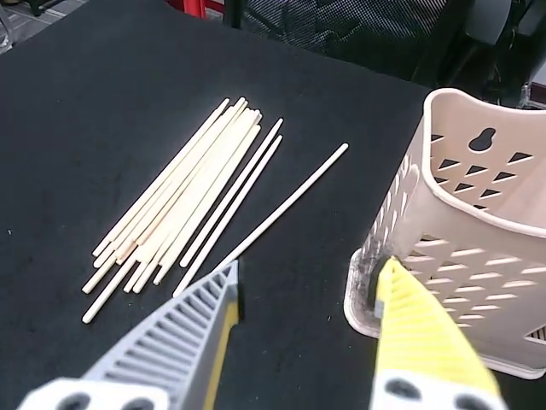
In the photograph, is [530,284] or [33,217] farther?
[33,217]

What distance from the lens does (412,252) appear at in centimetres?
18.4

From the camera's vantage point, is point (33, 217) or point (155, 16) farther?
point (155, 16)

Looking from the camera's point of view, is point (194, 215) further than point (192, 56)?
No

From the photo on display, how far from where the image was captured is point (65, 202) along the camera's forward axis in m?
0.33

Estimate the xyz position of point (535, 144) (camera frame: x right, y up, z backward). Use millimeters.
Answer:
(136, 28, -195)

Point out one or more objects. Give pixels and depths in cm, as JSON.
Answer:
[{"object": "basket", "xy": [478, 222], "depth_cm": 15.4}]

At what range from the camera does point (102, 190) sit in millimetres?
338

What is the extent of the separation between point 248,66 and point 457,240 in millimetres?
348

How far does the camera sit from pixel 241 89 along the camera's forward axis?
0.43 metres

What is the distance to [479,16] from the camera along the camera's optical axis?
716 mm

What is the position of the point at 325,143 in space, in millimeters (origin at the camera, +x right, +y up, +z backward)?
(62, 57, -388)

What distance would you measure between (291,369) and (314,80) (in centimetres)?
31.4

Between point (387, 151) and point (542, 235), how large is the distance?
0.818 feet

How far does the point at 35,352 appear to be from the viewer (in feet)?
0.85

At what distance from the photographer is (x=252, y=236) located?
1.038ft

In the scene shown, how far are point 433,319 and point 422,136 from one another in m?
0.10

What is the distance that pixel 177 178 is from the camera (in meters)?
0.34
